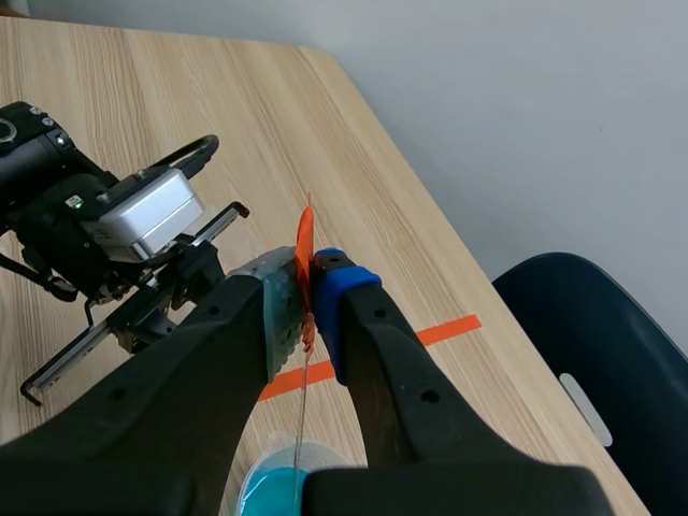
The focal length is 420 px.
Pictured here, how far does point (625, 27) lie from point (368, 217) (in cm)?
61.0

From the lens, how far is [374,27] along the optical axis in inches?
32.82

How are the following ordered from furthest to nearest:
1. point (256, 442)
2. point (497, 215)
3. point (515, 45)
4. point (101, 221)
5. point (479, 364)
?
1. point (497, 215)
2. point (515, 45)
3. point (479, 364)
4. point (256, 442)
5. point (101, 221)

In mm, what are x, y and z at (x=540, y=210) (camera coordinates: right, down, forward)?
(492, -118, 1085)

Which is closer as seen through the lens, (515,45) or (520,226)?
(515,45)

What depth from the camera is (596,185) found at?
100.5cm

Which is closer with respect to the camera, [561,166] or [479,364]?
[479,364]

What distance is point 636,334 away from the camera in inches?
22.20

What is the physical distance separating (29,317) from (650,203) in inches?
48.11

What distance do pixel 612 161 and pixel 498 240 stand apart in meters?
0.342

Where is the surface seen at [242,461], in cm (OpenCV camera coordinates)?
(-9.6, 18.4, 37.3)

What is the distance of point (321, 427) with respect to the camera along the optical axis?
0.414 meters

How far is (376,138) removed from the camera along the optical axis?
2.454ft

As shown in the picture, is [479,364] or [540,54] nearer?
[479,364]

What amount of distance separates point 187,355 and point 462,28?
90.2cm

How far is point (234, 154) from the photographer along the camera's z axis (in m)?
0.609

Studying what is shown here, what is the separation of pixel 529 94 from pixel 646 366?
0.584 metres

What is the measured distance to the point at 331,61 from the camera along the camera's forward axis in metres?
0.863

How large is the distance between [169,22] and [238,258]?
26.10 inches

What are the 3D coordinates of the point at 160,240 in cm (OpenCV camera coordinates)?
(-8.9, -0.7, 19.6)

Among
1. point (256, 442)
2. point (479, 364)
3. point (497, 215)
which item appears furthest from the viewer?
point (497, 215)

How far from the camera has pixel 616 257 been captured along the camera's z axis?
1157 millimetres

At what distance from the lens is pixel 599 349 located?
58.4cm
